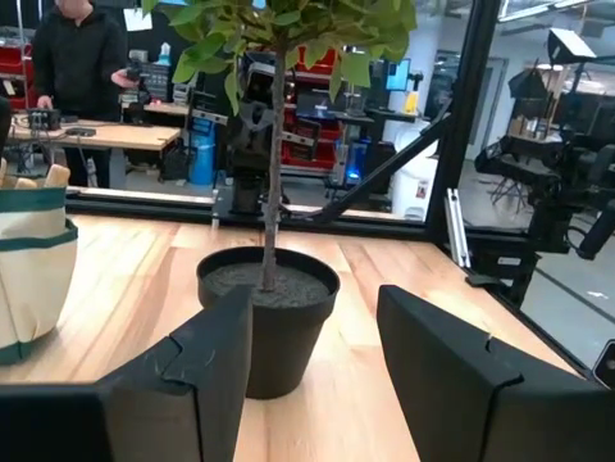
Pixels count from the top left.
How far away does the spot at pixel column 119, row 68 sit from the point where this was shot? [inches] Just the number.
90.4
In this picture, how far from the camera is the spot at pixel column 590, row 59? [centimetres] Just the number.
451.9
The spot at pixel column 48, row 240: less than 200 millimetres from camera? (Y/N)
N
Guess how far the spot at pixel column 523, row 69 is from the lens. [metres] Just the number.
5.037
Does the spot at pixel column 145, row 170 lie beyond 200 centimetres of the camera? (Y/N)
Y
